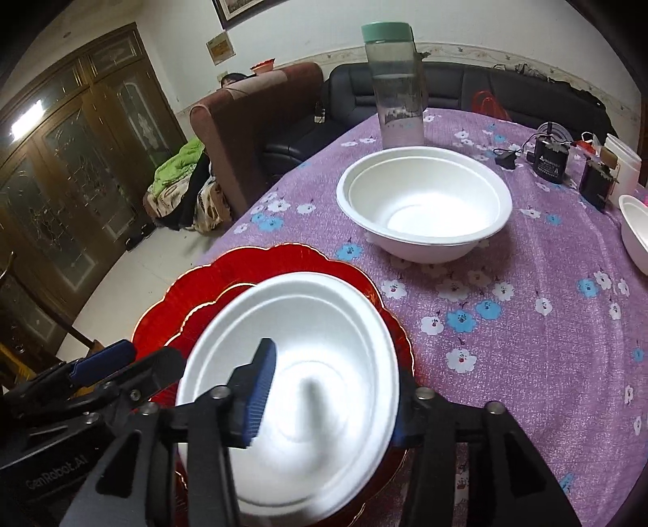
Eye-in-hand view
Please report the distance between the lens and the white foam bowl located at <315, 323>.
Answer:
Maybe 13.2 cm.
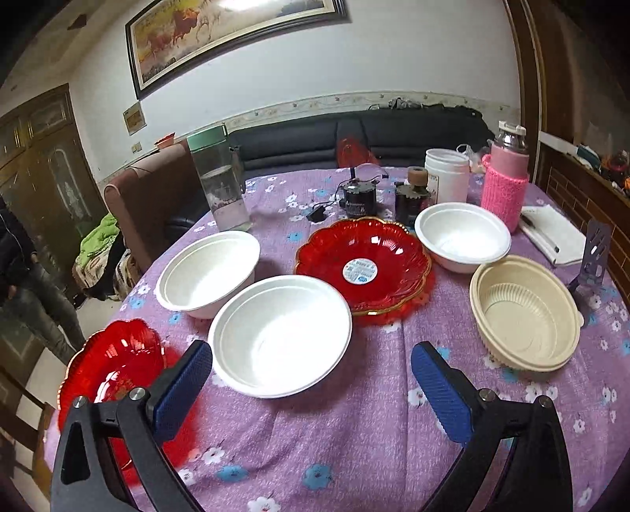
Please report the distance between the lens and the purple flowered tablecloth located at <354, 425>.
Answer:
Maybe 16.8 cm.
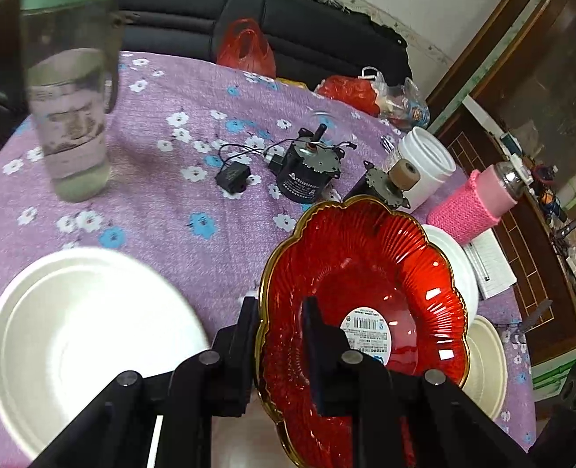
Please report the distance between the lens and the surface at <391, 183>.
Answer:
Maybe 31.2 cm.
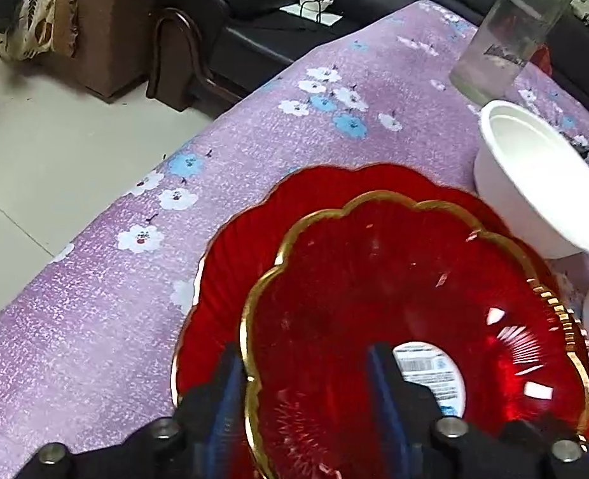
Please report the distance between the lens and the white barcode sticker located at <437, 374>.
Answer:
Maybe 16.4 cm.
